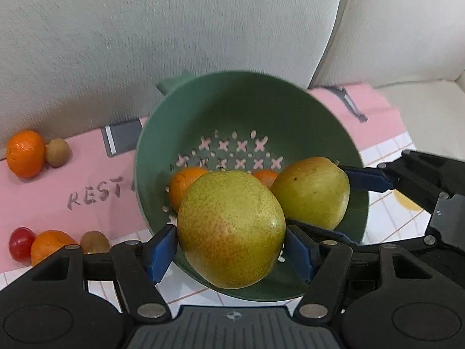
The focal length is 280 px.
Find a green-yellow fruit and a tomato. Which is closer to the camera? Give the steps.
Green-yellow fruit: at (231, 222), depth ≈ 11.9 cm
Tomato: at (21, 239), depth ≈ 16.4 cm
Comparison: 11.9 < 16.4
Closer: green-yellow fruit
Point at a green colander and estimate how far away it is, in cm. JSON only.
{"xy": [241, 120], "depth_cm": 27.1}
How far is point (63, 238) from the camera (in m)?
0.17
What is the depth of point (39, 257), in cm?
15.4
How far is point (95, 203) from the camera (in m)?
0.22
